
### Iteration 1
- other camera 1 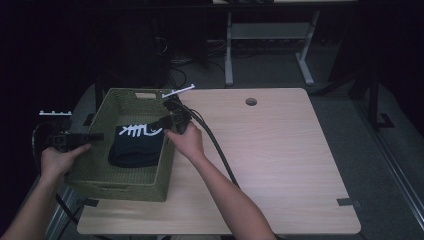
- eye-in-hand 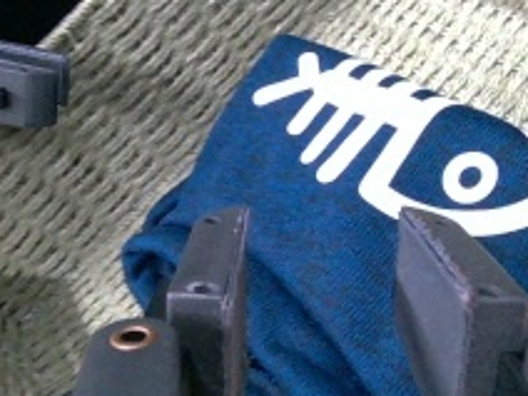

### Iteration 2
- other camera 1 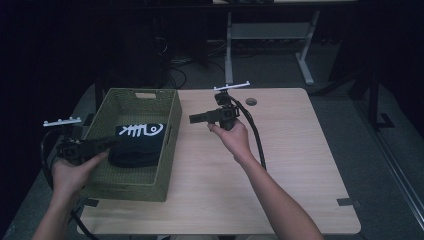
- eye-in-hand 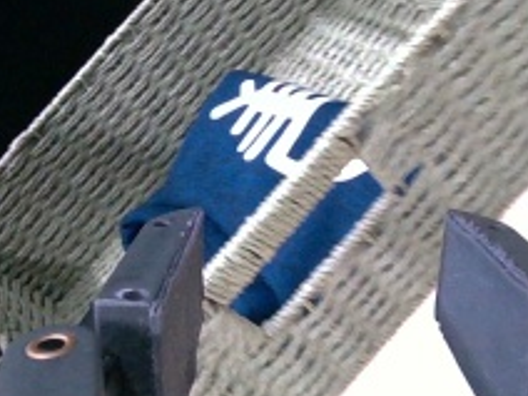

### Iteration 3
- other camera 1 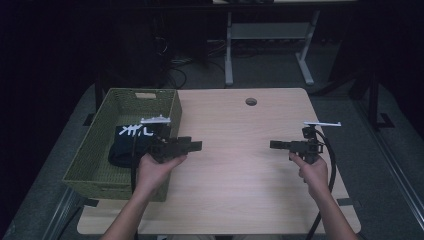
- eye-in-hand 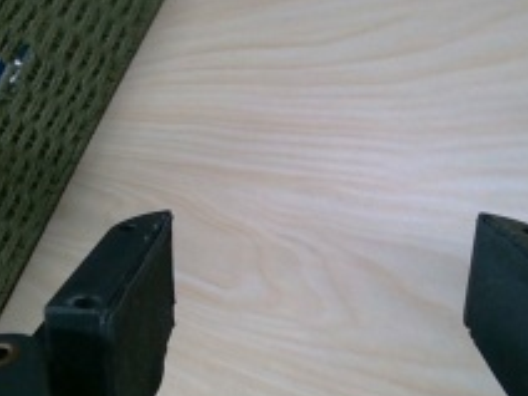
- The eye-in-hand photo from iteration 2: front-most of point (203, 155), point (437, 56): point (437, 56)
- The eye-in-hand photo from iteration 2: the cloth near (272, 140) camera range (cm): 32.9
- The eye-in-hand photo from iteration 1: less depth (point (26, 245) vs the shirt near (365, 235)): shirt near (365, 235)
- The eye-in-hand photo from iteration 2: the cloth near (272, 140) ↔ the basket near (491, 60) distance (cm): 13.7
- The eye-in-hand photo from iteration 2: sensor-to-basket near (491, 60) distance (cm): 23.0
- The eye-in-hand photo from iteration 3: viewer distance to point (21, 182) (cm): 38.5
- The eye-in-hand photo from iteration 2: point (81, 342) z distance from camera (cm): 6.9
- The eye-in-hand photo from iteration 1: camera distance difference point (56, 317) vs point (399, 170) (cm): 13.2
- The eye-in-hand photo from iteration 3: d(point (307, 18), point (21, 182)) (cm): 23.2
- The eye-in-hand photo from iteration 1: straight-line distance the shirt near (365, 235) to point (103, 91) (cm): 17.3
